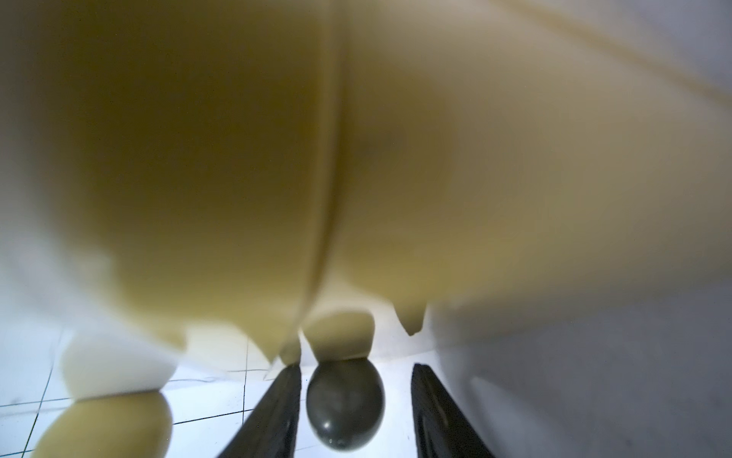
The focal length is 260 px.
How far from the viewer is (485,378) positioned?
79 mm

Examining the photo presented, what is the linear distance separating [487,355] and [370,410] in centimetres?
4.1

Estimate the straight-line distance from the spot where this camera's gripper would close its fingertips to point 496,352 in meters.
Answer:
0.048

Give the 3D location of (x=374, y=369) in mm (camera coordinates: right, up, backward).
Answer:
(7, -48, -94)

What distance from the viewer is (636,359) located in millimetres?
47

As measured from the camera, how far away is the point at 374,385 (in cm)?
8.8

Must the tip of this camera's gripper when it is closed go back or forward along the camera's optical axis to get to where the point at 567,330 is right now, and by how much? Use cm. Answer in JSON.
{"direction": "back", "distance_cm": 3.7}

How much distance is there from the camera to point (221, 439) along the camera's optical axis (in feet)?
1.623

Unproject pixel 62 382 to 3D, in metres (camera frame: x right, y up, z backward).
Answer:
(-0.102, -0.049, -0.088)

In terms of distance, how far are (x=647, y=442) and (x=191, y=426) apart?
661mm

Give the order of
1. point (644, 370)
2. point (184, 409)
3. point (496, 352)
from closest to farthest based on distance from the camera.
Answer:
point (644, 370) → point (496, 352) → point (184, 409)

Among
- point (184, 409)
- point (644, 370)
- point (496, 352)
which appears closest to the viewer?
point (644, 370)

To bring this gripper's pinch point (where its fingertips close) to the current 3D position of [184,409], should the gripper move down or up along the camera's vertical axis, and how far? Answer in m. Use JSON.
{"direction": "down", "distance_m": 0.277}

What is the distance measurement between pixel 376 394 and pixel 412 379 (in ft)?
0.048

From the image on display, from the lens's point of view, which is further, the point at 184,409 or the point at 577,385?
the point at 184,409

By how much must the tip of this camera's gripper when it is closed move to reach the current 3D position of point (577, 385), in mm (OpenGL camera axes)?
(48, 19, 39)

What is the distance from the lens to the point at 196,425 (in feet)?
1.626

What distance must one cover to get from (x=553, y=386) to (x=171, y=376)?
0.129m

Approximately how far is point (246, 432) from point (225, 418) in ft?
1.948

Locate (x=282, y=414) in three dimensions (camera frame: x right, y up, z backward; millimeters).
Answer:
(-21, -48, -71)

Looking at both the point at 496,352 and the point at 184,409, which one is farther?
the point at 184,409

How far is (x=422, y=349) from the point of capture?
0.104 metres

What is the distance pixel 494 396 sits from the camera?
0.248 feet

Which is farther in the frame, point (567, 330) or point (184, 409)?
point (184, 409)

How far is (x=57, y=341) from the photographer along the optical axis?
0.093m

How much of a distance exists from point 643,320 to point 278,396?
0.281 ft

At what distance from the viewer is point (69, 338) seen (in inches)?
3.69
